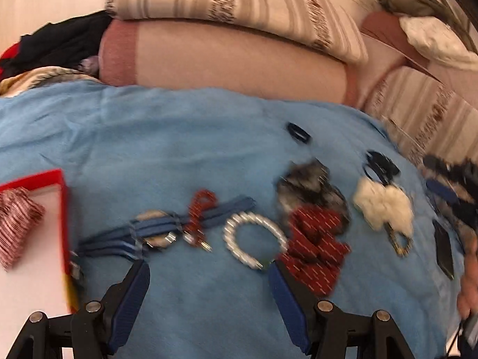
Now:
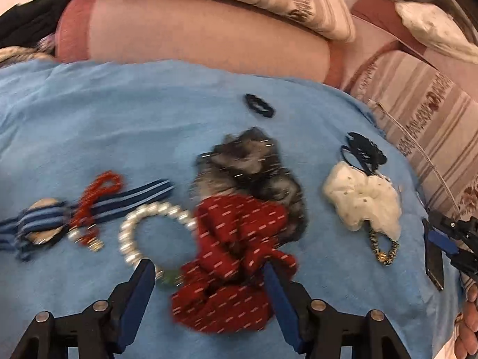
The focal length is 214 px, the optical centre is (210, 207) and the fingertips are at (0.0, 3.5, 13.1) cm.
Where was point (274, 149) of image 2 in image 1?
[326, 173]
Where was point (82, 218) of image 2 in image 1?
[193, 225]
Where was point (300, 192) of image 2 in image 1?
[345, 202]
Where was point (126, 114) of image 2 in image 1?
[199, 141]
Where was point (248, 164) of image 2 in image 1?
[312, 184]
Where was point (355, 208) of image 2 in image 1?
[378, 213]
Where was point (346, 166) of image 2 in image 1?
[368, 179]
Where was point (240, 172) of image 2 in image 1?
[307, 190]
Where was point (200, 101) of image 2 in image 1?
[253, 130]
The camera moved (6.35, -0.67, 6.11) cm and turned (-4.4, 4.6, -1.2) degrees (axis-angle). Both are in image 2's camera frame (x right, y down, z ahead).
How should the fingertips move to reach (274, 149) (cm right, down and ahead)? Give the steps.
In image 1: (326, 173)
Lens distortion: too large to triangulate
Depth ≈ 15.7 cm
Right of the camera ≈ 5.0 cm
Down from the camera ≈ -4.5 cm
From the fingertips = (right, down, depth) − fingertips = (5.0, -4.5, 15.7) − (0.0, 3.5, 13.1) = (5.0, -8.0, 2.6) cm
Between the fingers? no
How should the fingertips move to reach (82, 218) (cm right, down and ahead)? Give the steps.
In image 1: (193, 225)
Lens distortion: too large to triangulate
Depth ≈ 14.0 cm
Right of the camera ≈ -9.6 cm
Down from the camera ≈ 0.8 cm
From the fingertips = (right, down, depth) − fingertips = (-9.6, 0.8, 14.0) − (0.0, 3.5, 13.1) = (-9.6, -2.7, 0.9) cm
Between the fingers? no
